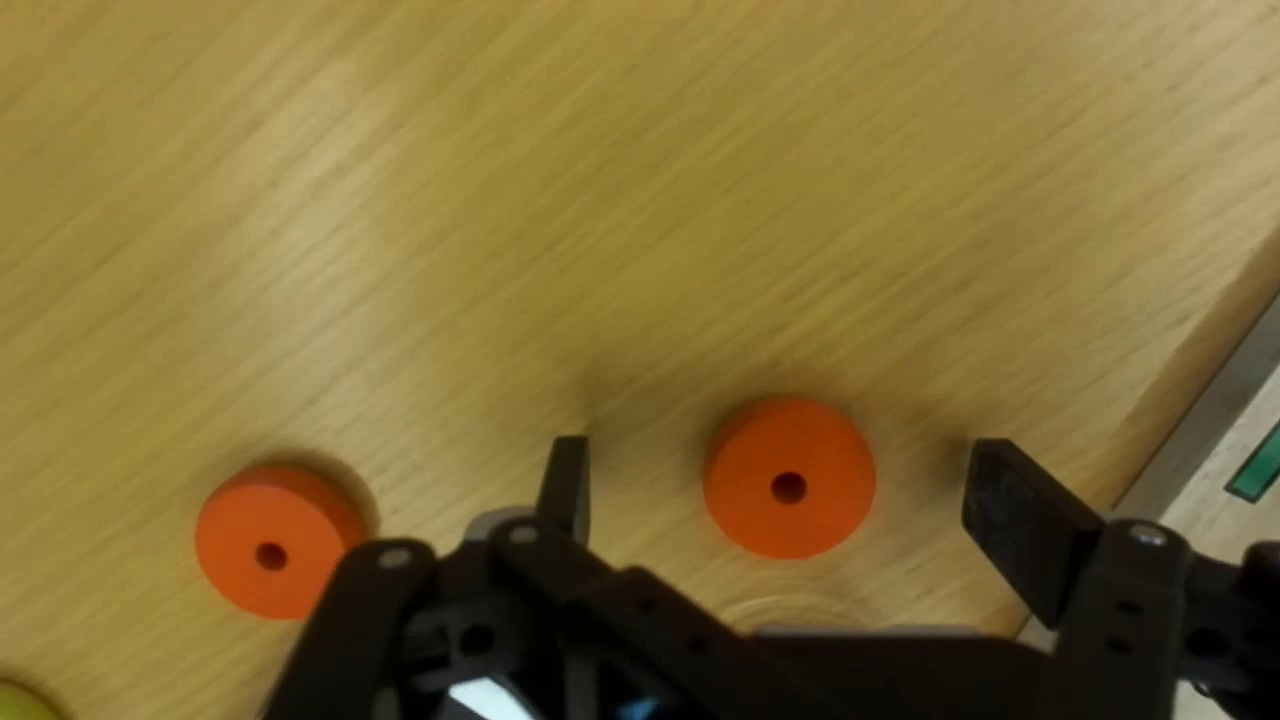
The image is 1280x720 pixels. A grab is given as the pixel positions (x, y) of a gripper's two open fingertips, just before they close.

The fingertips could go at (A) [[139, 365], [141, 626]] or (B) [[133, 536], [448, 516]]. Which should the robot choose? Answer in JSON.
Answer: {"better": "B", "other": "misses"}

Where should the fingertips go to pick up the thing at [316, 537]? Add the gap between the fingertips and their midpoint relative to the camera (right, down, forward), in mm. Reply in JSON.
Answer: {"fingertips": [[184, 450], [367, 601]], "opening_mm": 55, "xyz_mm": [-86, 39, 174]}

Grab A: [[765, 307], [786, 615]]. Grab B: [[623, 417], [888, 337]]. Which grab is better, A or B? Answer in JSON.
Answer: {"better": "A", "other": "slips"}

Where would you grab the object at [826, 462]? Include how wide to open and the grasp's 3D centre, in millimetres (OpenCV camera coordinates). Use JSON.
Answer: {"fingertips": [[659, 509], [914, 430]], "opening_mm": 59, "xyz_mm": [32, 24, 165]}

